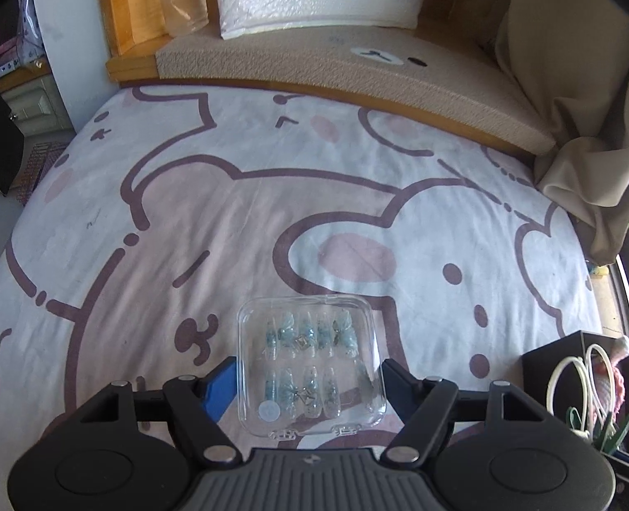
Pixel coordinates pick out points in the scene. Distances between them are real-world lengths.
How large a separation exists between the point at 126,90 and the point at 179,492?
473 millimetres

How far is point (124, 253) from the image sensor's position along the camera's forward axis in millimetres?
214

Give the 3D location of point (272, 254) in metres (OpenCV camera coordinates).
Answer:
(-0.032, -0.001, 0.231)

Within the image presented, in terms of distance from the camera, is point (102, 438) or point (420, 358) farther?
point (420, 358)

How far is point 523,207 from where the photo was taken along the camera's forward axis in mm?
329

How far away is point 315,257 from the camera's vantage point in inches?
9.27

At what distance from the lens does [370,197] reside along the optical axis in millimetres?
278

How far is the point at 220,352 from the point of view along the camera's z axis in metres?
0.188

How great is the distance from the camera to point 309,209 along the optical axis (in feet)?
0.849

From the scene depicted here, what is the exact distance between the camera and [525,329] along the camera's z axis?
0.767ft

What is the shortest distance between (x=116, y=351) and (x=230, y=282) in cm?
9.8

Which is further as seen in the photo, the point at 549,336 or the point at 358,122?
the point at 358,122

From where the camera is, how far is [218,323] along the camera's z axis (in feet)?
0.650

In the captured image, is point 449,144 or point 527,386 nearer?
point 527,386

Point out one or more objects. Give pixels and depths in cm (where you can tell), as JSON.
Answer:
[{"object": "beige curtain", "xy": [594, 155]}, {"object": "black open box", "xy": [560, 354], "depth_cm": 17.7}]

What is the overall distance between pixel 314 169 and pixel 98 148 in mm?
250

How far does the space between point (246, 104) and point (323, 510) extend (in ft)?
1.231

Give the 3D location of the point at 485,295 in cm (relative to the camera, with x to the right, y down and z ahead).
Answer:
(15.3, 3.2, 24.5)
